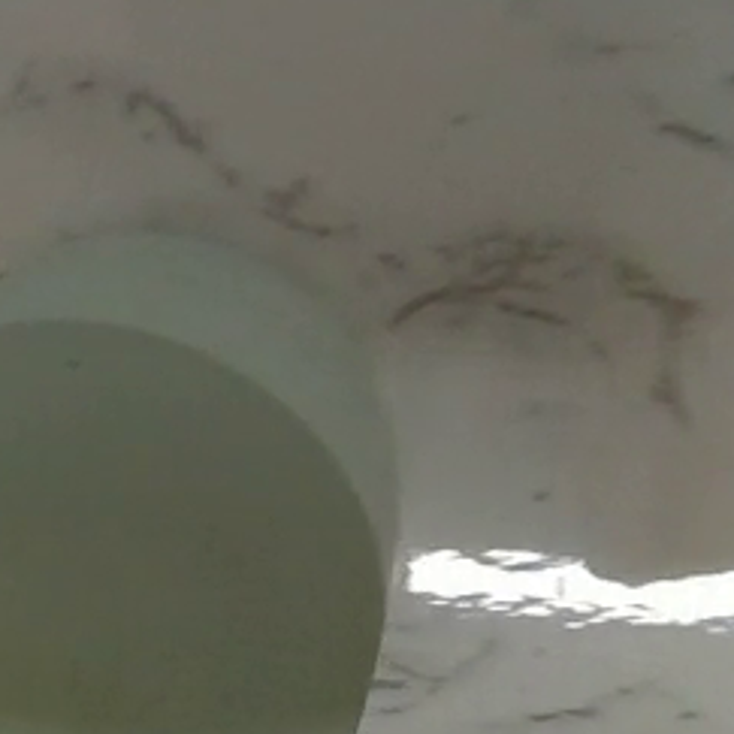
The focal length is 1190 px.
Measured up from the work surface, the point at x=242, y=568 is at 25 mm.
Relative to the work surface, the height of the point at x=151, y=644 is 26 mm.
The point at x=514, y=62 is 0 mm above the work surface.
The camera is 92 mm above the work surface.
